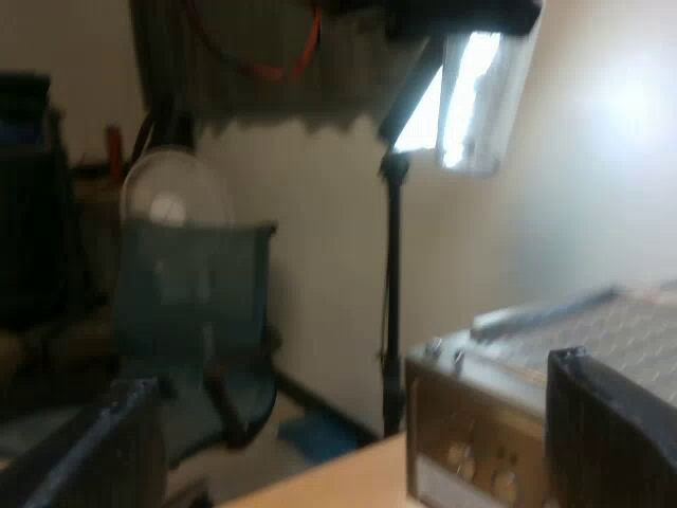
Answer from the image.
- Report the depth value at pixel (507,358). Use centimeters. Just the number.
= 37.5
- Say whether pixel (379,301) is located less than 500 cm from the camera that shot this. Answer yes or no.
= Yes
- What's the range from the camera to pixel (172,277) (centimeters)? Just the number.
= 166.1
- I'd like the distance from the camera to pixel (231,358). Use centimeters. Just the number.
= 150.1
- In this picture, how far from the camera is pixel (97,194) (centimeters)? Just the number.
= 235.3
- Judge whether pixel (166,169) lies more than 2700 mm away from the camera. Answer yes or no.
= No
